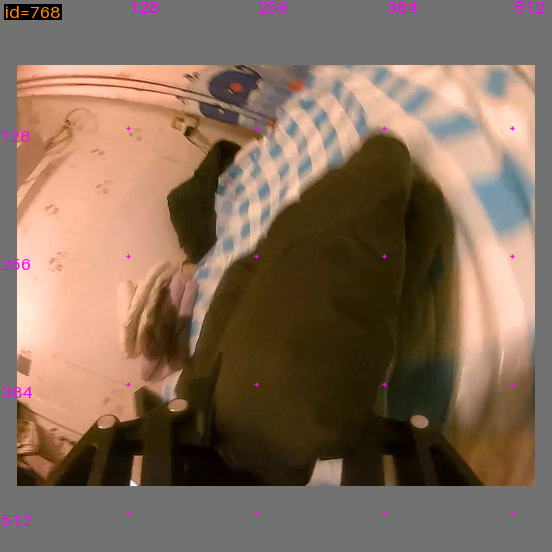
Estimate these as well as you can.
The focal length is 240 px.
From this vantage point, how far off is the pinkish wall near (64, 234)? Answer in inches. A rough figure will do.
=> Roughly 35in.
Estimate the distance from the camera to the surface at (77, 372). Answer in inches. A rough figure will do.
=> Approximately 29in.
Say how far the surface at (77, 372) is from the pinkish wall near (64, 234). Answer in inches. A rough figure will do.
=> Approximately 28in.
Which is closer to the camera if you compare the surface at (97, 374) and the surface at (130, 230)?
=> The surface at (97, 374).
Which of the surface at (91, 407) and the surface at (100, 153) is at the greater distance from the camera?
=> The surface at (100, 153), it's more distant.
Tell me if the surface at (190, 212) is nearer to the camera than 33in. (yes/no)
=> No.
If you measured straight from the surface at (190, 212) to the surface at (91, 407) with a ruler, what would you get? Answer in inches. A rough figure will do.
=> Roughly 40in.
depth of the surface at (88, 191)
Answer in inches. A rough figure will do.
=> It's roughly 41in from the lens.
